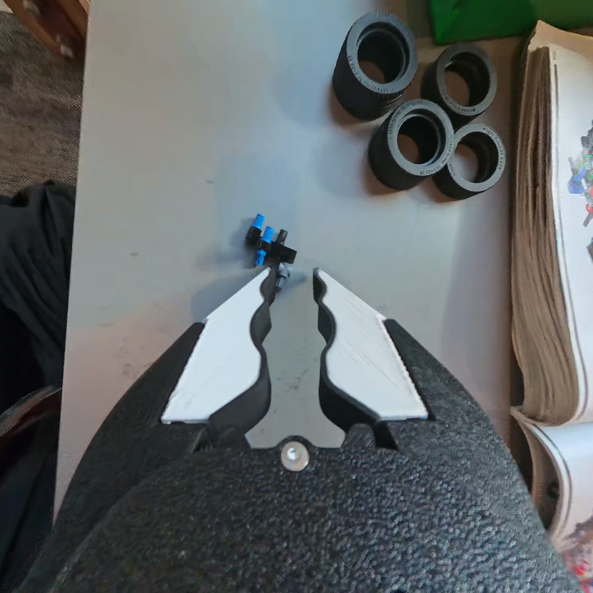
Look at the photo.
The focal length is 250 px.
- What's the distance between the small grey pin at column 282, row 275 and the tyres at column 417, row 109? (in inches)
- approx. 4.7 in
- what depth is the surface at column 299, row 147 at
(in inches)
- approx. 6.0 in
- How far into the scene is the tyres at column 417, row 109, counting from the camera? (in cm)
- approx. 13.9 cm
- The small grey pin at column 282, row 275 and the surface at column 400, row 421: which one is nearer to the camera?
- the surface at column 400, row 421
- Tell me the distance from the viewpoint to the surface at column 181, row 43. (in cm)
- approx. 13.9 cm
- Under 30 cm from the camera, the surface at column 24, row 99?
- no
